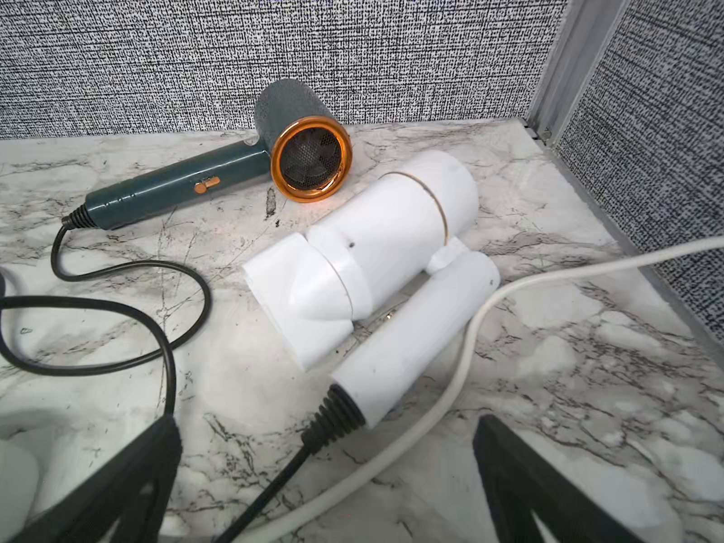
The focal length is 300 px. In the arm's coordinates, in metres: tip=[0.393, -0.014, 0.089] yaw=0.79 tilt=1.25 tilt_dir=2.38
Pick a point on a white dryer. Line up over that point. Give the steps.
White dryer: pixel (375, 268)
Spot straight below the gripper: (338, 489)
Offset right in the picture ≈ 0.023 m
Offset up in the picture ≈ 0.085 m
Picture right, in the arm's axes = (cos(yaw), sin(yaw)) = (cos(0.79), sin(0.79)) = (0.704, 0.710)
Picture up, in the arm's axes = (-sin(yaw), cos(yaw)) = (-0.710, 0.704)
Move = offset right · picture right + offset up · picture up = 0.023 · (0.704, 0.710) + 0.085 · (-0.710, 0.704) = (-0.044, 0.076) m
Target = tip + move = (0.393, -0.014) + (-0.044, 0.076) = (0.349, 0.062) m
Distance to move = √((-0.044)² + 0.076²) = 0.088 m
Lined up before the move (within 0.02 m)? 0.088 ≥ 0.02, so no
